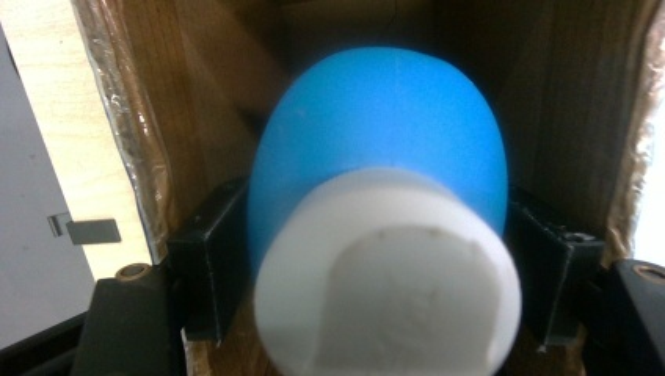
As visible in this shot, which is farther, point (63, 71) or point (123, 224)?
point (123, 224)

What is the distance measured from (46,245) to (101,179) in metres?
0.98

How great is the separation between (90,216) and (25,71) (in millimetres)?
119

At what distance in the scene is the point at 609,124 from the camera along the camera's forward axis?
72 millimetres

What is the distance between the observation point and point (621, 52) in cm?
6.7

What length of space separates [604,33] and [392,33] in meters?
0.15

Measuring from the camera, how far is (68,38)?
23.9 centimetres

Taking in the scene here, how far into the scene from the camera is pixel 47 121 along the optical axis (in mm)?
262

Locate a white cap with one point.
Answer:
(388, 274)

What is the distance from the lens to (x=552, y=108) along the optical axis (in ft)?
0.27

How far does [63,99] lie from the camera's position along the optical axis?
255 mm

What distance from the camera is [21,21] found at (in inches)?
9.41

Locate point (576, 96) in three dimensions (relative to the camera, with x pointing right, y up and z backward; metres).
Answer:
(0.053, 0.020, -0.074)

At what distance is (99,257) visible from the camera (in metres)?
0.30

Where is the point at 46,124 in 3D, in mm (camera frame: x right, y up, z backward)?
(-223, 50, -263)

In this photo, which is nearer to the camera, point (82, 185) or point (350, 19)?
point (350, 19)

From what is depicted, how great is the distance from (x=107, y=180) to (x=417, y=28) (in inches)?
10.25

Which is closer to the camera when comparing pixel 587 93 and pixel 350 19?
pixel 587 93
